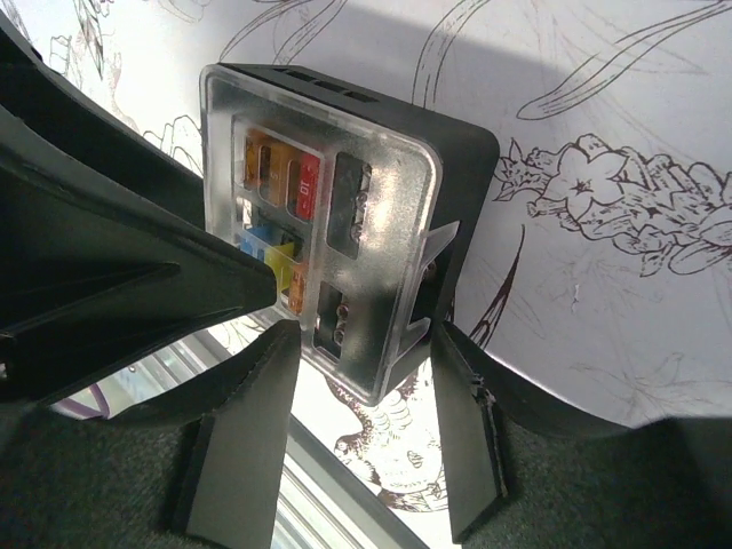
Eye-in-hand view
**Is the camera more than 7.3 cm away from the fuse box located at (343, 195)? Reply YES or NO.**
YES

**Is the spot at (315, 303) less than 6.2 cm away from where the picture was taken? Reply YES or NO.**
NO

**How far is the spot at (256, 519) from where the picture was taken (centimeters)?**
9.4 cm

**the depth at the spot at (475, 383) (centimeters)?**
9.1 cm

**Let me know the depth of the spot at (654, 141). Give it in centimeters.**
10.2 cm

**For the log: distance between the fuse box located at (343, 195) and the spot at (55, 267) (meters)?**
0.072 m

